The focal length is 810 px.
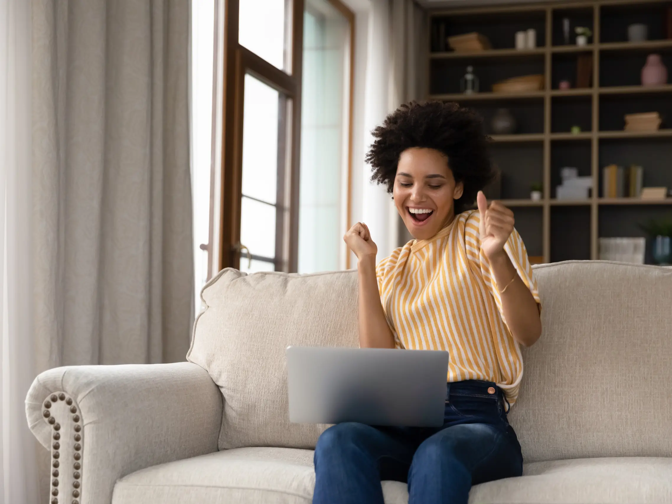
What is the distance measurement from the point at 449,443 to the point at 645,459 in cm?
50

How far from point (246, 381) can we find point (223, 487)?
43 centimetres

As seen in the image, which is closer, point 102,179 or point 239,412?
point 239,412

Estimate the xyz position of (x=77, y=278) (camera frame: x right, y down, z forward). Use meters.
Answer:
(-0.80, 0.08, 2.52)

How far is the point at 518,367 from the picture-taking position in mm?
1719

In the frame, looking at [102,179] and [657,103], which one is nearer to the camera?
[102,179]

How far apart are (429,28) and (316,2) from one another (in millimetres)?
1042

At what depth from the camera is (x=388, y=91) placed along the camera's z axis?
15.6 ft

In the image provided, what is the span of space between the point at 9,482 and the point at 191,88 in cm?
151

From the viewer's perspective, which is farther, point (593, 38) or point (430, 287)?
point (593, 38)

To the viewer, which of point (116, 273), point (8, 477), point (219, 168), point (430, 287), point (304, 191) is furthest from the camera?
point (304, 191)

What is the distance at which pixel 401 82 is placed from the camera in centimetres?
471

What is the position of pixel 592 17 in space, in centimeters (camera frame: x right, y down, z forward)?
(161, -148, 508)

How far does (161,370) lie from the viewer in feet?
6.07

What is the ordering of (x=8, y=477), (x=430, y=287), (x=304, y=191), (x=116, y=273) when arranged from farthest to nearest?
(x=304, y=191), (x=116, y=273), (x=8, y=477), (x=430, y=287)

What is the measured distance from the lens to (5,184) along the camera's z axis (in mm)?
2303

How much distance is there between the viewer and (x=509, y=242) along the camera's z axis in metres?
1.66

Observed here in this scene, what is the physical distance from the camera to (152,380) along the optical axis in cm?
178

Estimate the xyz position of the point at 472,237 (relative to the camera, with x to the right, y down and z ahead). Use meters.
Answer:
(0.30, -0.03, 1.78)

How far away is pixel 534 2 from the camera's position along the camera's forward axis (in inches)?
199

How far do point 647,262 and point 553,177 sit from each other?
797mm

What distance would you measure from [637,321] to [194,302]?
1689 millimetres

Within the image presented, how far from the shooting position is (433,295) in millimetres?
1760
